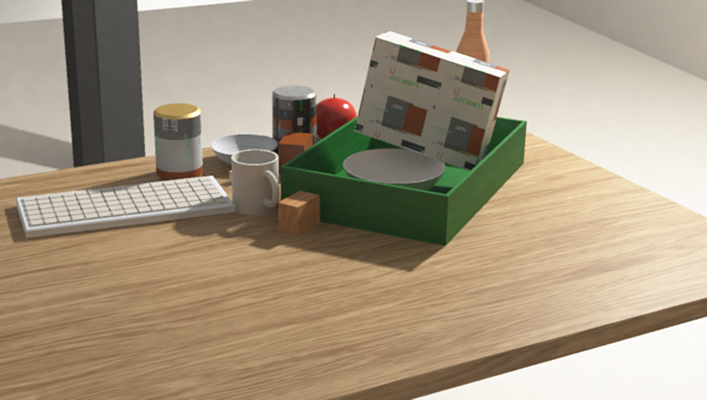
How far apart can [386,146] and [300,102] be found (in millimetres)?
189

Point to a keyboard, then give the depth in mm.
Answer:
(122, 206), 1709 mm

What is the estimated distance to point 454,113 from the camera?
1782 mm

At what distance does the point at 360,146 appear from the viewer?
1.96m

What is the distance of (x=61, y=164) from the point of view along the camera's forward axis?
4089 millimetres

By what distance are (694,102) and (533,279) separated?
11.983 ft

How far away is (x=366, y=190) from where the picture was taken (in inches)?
65.12

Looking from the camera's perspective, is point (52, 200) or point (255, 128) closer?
point (52, 200)

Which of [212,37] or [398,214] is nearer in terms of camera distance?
[398,214]

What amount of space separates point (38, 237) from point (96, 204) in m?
0.11

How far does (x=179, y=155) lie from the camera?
1824 mm

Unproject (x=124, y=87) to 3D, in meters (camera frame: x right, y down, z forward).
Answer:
(-0.762, -0.373, 3.881)

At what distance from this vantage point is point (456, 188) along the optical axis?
64.23 inches

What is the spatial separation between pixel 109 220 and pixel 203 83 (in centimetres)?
345.8

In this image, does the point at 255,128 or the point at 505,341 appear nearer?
the point at 505,341

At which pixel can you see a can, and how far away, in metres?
(178,142), 1.815 metres

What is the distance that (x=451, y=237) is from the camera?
5.408 feet

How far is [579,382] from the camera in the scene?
108.80 inches

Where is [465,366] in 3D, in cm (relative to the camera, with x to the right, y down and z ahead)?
(12.8, 18.9, 132.7)
